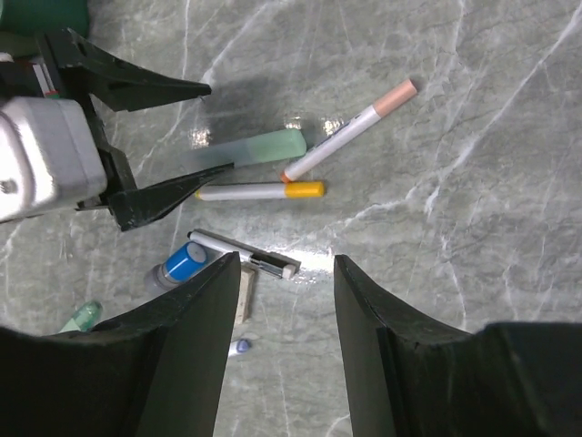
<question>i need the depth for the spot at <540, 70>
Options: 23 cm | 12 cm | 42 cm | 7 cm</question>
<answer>23 cm</answer>
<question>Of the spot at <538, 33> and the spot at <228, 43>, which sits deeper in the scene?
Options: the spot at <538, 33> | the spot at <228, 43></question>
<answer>the spot at <228, 43></answer>
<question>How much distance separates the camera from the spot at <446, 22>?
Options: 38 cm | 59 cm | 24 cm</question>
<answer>24 cm</answer>
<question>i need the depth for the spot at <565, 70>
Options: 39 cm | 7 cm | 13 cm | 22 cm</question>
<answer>22 cm</answer>
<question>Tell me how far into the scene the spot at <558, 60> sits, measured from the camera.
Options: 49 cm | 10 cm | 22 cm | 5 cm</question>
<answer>22 cm</answer>
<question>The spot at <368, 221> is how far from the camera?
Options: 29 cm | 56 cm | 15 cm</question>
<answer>29 cm</answer>
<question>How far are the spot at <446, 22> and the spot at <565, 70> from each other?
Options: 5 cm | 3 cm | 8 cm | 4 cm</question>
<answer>8 cm</answer>
